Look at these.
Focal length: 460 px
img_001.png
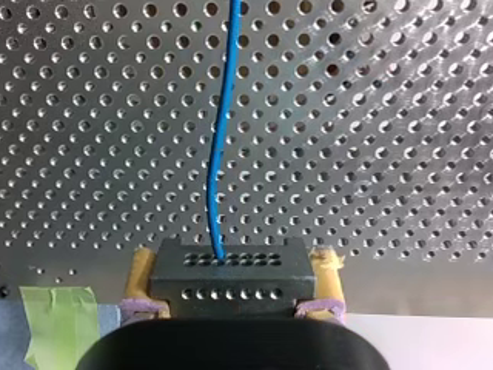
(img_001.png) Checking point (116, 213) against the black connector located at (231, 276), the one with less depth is the black connector located at (231, 276).
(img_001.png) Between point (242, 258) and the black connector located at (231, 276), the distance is 0.01 metres.
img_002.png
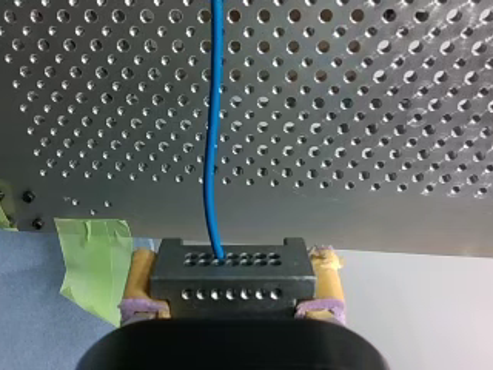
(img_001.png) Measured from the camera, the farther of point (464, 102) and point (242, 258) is point (464, 102).
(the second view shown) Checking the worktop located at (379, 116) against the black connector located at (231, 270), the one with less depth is the black connector.
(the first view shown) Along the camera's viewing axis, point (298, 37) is 0.31 metres out.
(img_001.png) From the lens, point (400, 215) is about 0.37 metres away.
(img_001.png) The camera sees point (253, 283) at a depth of 0.12 metres.
